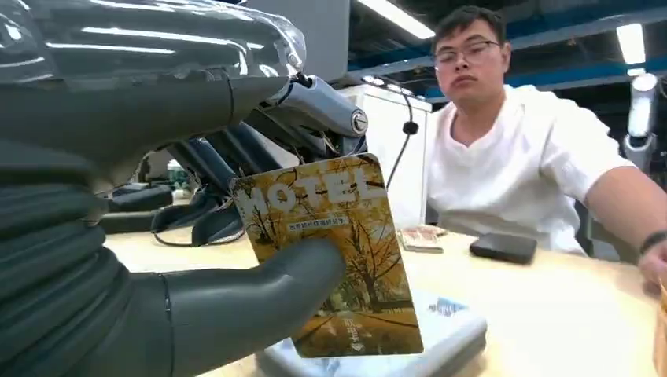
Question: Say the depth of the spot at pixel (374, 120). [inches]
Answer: Around 22.1 in

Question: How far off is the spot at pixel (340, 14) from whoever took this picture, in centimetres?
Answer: Around 56.7 cm

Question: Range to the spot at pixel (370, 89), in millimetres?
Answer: Around 539 mm

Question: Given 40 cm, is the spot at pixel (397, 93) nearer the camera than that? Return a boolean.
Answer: False

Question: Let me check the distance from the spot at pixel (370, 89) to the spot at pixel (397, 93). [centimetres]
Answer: Around 6.6 cm

